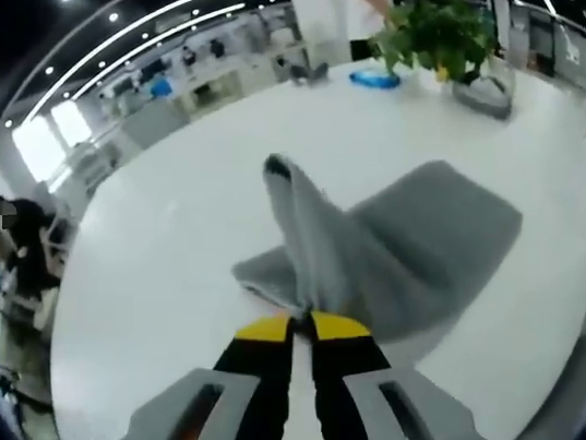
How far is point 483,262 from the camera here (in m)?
0.201

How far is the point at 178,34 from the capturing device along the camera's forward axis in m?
3.488

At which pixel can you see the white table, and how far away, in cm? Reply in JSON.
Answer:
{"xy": [211, 179], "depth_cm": 48.0}

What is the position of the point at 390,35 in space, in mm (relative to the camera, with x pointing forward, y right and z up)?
(441, 263, 502)

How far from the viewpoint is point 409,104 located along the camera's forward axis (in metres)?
0.516

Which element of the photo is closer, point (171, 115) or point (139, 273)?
point (139, 273)

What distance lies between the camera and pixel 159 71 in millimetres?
3595

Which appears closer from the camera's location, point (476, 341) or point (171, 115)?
point (476, 341)

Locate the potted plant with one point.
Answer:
[440,32]

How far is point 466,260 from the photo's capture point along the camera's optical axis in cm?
21.0

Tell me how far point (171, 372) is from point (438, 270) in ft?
1.102

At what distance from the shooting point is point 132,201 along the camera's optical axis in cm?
54.2

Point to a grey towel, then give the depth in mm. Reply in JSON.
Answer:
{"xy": [418, 234], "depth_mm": 248}

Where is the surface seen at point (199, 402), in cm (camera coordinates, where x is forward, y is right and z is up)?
(4.7, -2.7, -5.2)

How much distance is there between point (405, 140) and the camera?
40.3cm

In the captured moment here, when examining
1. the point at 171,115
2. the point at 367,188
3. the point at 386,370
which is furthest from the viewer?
the point at 171,115

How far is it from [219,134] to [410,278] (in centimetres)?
64.8

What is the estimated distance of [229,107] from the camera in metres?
0.869

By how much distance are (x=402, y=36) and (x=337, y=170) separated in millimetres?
446

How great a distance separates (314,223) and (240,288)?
170mm
